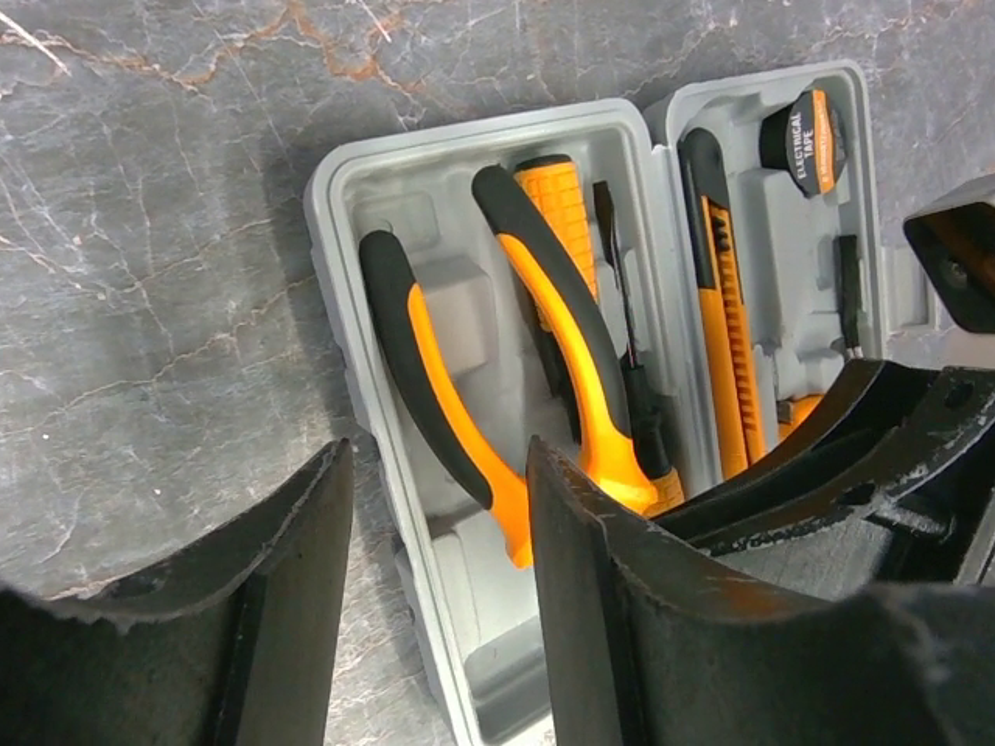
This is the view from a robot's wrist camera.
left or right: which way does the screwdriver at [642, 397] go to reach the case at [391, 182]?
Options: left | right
left
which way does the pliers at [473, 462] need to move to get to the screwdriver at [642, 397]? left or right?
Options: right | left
right
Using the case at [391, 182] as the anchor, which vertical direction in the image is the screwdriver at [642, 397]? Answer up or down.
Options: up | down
down
